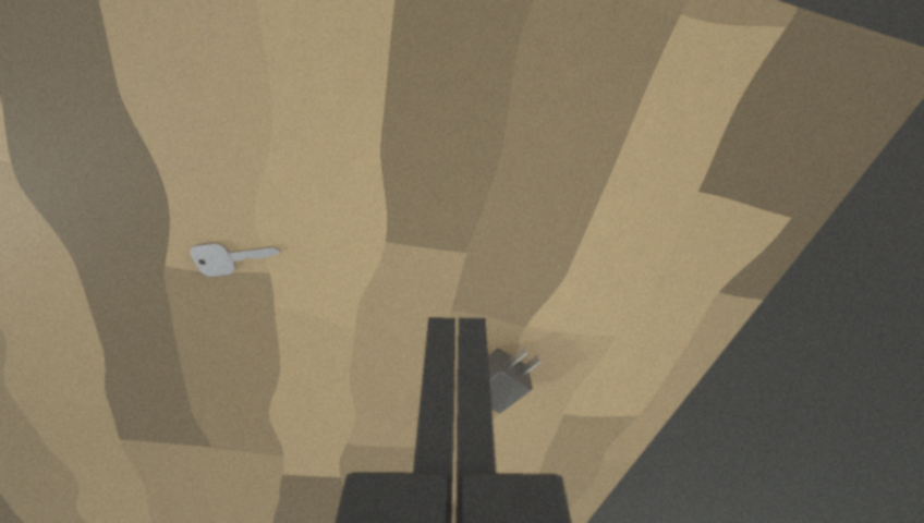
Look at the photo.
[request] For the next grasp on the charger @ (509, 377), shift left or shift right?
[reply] right
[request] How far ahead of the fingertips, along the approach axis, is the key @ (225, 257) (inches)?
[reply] roughly 4.1 in
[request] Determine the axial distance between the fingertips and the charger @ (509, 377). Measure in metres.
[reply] roughly 0.088 m
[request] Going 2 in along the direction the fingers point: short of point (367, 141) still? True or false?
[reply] true
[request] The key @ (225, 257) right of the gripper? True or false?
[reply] false
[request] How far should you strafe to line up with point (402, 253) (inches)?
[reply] left 1.3 in
